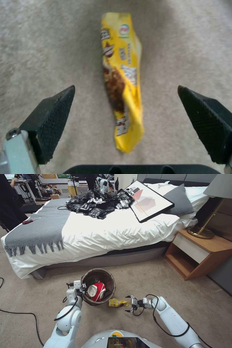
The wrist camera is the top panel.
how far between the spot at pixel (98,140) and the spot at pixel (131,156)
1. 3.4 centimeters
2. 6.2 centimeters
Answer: 2
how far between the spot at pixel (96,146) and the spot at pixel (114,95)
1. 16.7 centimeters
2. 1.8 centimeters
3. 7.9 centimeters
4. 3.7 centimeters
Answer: 3
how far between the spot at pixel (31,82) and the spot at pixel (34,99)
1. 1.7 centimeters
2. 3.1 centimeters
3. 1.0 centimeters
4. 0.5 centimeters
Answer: 2
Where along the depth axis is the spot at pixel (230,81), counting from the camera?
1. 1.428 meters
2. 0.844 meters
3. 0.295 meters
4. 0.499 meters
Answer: 3
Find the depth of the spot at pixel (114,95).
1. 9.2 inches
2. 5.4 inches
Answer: 1
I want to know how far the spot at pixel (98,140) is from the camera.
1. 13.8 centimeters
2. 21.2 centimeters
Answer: 2
